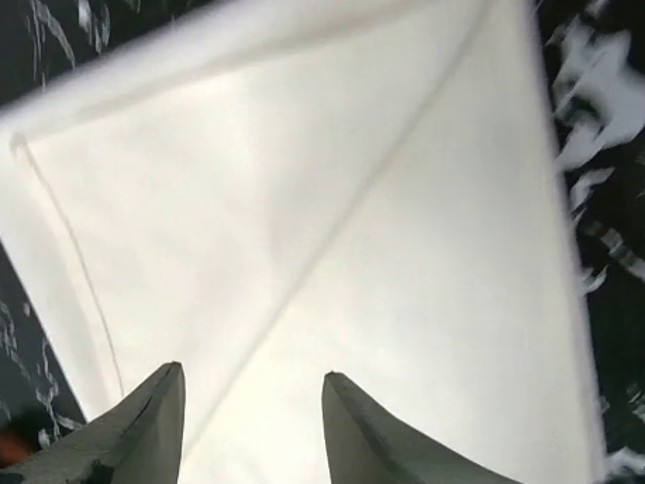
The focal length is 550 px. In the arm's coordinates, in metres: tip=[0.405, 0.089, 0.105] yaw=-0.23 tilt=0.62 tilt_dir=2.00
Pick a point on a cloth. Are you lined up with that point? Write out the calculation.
Cloth: pixel (300, 186)
Going straight down, the gripper lands at: (339, 281)
Error right in the picture ≈ -0.017 m
Error up in the picture ≈ 0.038 m
Picture right, in the arm's axes = (cos(yaw), sin(yaw)) = (cos(-0.23), sin(-0.23)) = (0.974, -0.228)
Picture up, in the arm's axes = (-sin(yaw), cos(yaw)) = (0.228, 0.974)
Move = error right * picture right + error up * picture up = -0.017 * (0.974, -0.228) + 0.038 * (0.228, 0.974) = (-0.008, 0.041) m
Goal = tip + move = (0.405, 0.089) + (-0.008, 0.041) = (0.397, 0.130) m
Distance to move = sqrt((-0.008)^2 + 0.041^2) = 0.042 m
Lined up (within 0.02 m)? 0.042 >= 0.02, so no
